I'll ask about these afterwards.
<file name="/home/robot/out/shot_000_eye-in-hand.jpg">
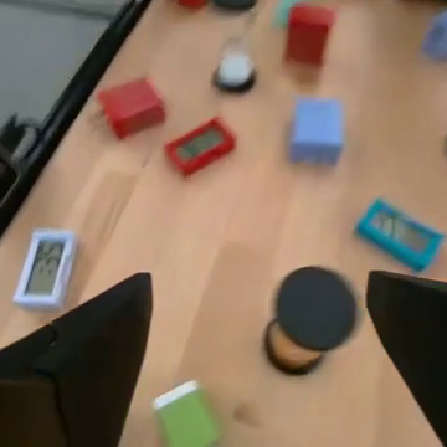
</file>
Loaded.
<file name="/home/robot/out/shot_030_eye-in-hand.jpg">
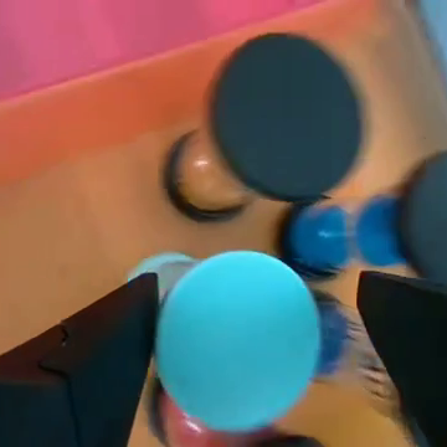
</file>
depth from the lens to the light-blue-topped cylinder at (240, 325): 0.098 meters.
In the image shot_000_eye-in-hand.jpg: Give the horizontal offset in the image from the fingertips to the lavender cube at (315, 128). Right 0.071 meters.
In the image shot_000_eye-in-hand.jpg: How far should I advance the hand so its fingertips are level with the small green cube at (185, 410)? 0.102 meters.
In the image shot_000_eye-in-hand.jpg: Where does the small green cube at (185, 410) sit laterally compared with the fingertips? Left 0.037 meters.
